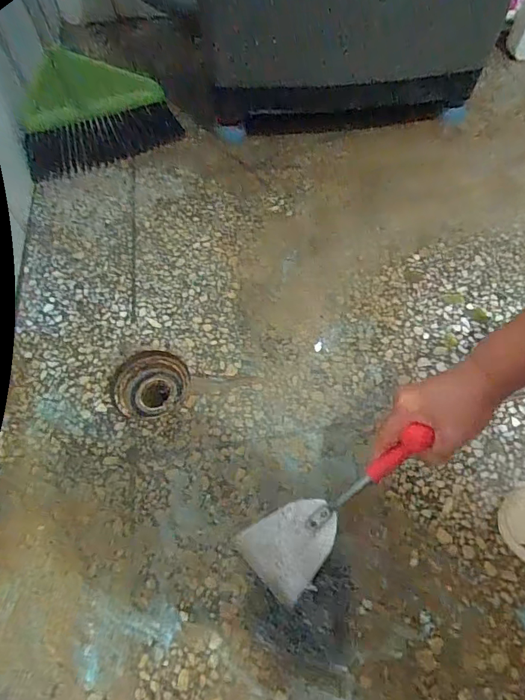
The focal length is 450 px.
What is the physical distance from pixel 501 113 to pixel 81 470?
1.061 meters

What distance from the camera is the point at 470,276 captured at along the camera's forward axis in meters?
0.718

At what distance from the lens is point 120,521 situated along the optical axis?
1.727 ft

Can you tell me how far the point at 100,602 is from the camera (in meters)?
0.483

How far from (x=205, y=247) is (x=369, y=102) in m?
0.443

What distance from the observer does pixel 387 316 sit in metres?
0.678

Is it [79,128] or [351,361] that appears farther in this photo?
[79,128]

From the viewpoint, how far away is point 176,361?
655mm

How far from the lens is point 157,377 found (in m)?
0.676

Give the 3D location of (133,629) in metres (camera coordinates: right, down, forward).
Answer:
(-0.135, 0.292, 0.468)

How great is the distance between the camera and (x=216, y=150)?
0.908 m

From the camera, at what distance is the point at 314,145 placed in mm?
926

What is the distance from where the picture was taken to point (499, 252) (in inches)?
29.26

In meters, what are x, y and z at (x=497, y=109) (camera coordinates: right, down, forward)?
(0.514, -0.526, 0.981)

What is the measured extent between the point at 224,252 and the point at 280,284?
116mm

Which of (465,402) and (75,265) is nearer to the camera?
(465,402)

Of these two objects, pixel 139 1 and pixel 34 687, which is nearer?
pixel 34 687

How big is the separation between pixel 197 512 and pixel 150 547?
0.063 metres

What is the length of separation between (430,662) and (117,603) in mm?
329

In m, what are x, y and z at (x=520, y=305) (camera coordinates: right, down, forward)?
(0.394, -0.069, 0.684)

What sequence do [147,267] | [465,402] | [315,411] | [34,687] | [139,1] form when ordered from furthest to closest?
[139,1] → [147,267] → [315,411] → [34,687] → [465,402]

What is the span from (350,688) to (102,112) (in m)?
0.963

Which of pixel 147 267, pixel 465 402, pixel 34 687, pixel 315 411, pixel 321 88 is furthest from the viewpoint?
pixel 321 88
